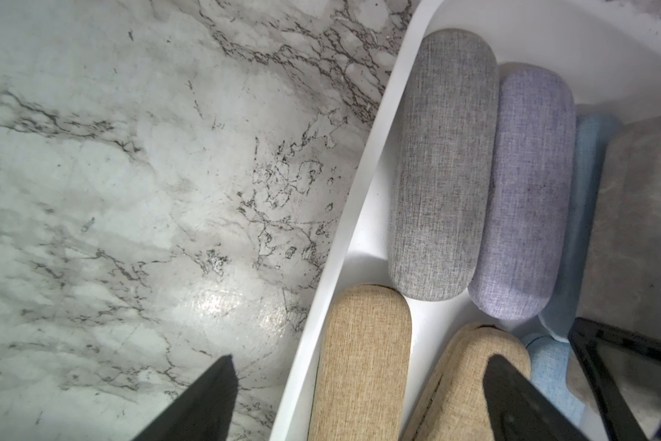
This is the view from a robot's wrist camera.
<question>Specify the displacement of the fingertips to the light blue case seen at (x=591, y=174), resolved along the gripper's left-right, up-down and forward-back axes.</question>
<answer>Right 15.9 cm; up 1.8 cm; forward 11.8 cm.</answer>
